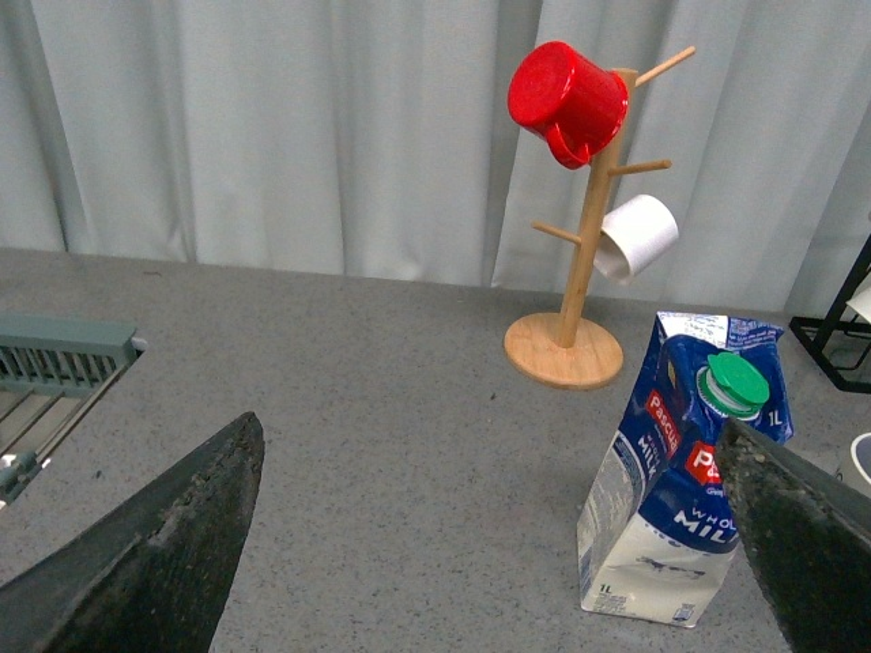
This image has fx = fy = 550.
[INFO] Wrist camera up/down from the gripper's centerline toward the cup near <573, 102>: up
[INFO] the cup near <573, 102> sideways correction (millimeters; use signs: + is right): 93
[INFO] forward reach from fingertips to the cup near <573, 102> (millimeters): 353
